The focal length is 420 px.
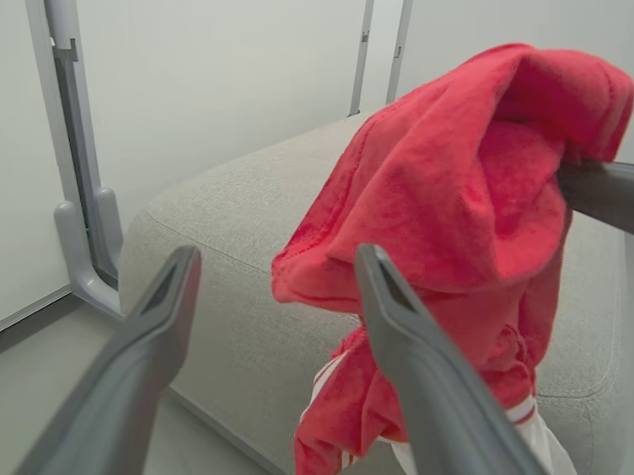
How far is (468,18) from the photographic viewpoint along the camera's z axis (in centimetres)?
125.2

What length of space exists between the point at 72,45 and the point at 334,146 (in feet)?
1.44

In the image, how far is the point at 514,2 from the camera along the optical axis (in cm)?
117.4

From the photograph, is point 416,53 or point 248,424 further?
point 416,53

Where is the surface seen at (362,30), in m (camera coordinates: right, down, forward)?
(0.159, -0.723, 1.421)

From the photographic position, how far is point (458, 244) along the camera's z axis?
0.12m

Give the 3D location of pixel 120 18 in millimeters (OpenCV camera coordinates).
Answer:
(-331, -370, 656)

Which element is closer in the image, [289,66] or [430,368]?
[430,368]

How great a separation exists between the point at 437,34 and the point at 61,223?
1.22 meters

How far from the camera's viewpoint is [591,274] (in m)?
0.41

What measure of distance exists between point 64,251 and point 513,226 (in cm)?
77.6

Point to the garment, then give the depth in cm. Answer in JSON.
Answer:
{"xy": [467, 189], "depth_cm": 11.2}

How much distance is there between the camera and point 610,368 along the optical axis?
1.074 feet

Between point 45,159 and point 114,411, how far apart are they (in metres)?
0.71

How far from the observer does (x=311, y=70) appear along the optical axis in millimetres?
1227

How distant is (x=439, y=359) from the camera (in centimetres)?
7.0

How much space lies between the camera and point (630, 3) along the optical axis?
1.05 metres

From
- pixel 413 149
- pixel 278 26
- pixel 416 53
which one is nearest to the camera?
pixel 413 149
